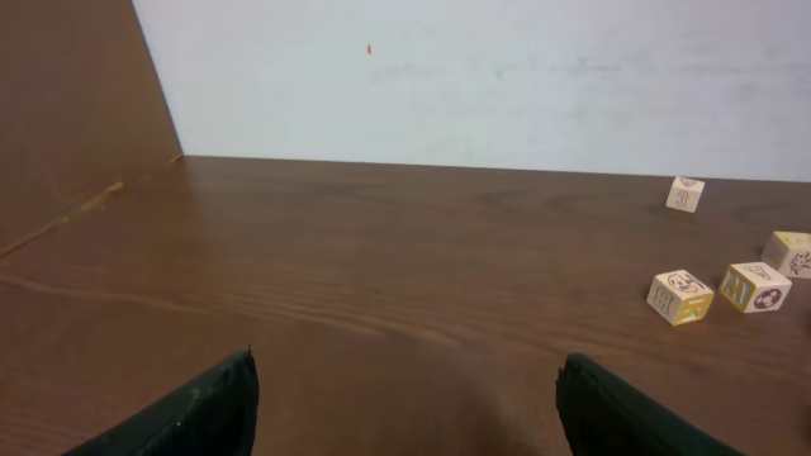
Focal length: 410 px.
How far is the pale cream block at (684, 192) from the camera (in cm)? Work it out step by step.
Actual size ≈ 3.8 cm
Opposite edges: (679, 209), (690, 178)
Apparent size = √((690 − 679)² + (209 − 178)²) = 33 px
Depth = focal length × actual size ÷ apparent size = 410 × 3.8 ÷ 33 = 47.2 cm
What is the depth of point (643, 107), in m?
0.527
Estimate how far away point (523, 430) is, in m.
0.263
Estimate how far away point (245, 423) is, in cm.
9.2
